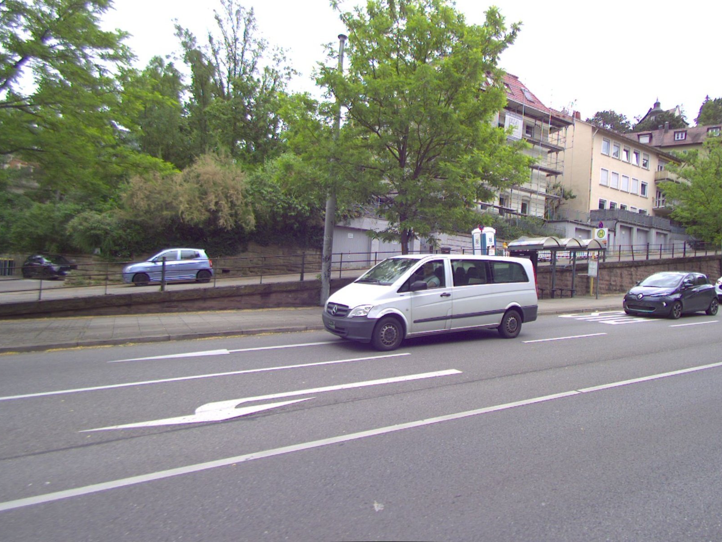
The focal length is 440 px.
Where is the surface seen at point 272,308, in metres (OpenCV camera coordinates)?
(-2.68, 1.11, 13.80)

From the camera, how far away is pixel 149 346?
871cm

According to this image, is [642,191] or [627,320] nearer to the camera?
[627,320]

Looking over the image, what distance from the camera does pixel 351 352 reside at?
26.5 ft

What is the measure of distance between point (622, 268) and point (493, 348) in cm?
2051

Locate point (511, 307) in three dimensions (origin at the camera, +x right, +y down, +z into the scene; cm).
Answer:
(356, 84, 1028)

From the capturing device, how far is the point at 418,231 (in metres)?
14.9

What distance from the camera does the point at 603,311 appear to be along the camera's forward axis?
49.0ft

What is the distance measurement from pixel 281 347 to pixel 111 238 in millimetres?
16371

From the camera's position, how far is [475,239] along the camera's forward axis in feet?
91.9

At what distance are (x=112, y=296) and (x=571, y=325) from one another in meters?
12.8

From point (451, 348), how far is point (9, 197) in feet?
148

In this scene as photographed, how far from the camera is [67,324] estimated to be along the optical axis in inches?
412

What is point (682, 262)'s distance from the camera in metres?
27.9

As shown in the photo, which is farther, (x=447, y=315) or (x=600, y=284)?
(x=600, y=284)

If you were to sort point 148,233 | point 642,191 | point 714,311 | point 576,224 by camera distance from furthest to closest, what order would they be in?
point 642,191 > point 576,224 > point 148,233 > point 714,311

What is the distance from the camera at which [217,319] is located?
11449 millimetres

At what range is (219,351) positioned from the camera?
322 inches

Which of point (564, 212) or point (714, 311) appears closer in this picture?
point (714, 311)

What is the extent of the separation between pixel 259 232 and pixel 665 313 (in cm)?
1847

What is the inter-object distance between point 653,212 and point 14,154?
5435cm

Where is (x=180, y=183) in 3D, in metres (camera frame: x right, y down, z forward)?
(-8.09, -3.78, 20.56)

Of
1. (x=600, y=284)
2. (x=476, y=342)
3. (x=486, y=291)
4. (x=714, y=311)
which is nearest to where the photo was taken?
(x=476, y=342)
